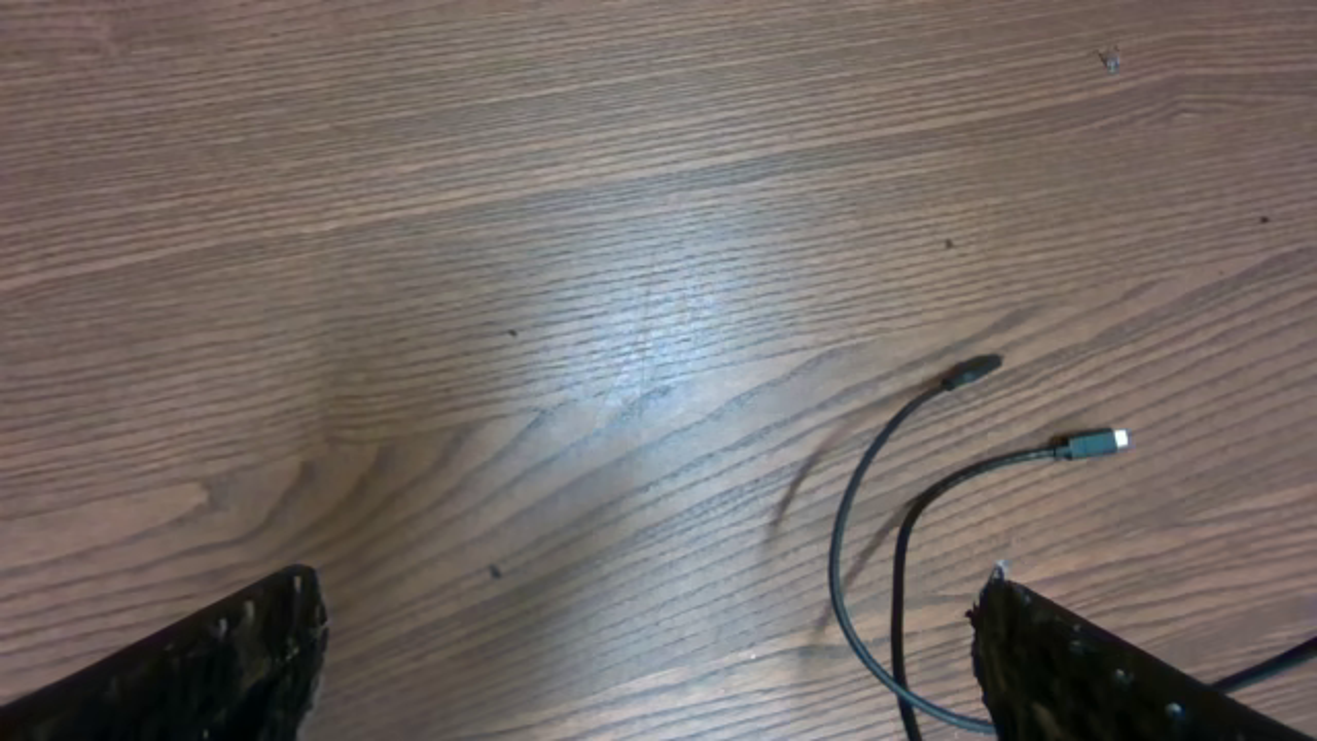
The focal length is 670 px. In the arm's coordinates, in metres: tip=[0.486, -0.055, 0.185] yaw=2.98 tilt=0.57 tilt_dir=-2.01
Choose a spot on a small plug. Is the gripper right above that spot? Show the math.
Small plug: at (1095, 443)
Spot straight below the gripper: (579, 490)
Offset right in the picture ≈ 0.248 m
Offset up in the picture ≈ 0.021 m
Picture right, in the arm's axes = (cos(yaw), sin(yaw)) = (cos(2.98), sin(2.98)) = (-0.987, 0.161)
Picture up, in the arm's axes = (-sin(yaw), cos(yaw)) = (-0.161, -0.987)
Move = offset right * picture right + offset up * picture up = 0.248 * (-0.987, 0.161) + 0.021 * (-0.161, -0.987) = (-0.248, 0.019) m
Target = tip + move = (0.486, -0.055) + (-0.248, 0.019) = (0.238, -0.036) m
Distance to move = sqrt((-0.248)^2 + 0.019^2) = 0.249 m
Lined up (within 0.02 m)? 0.249 >= 0.02, so no
